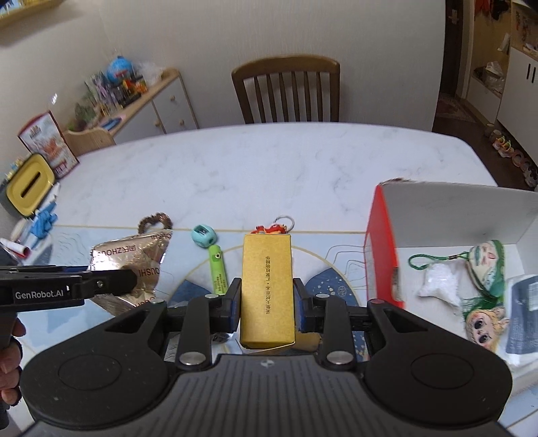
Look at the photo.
Is the yellow carton at x=267, y=289 on the right-hand or left-hand side of the open red box at x=380, y=242 in this picture?
Left.

What is the camera-frame offset (left/right, up/down, forward/back) of the open red box at x=380, y=242 relative to the green marker at x=219, y=272? (Unit: centimeters)
16.5 cm to the right / 4.3 cm up / 8.7 cm back.

Direction check: does moving the teal sharpener to the open red box at x=380, y=242 mean going left or right in the image?
Right.

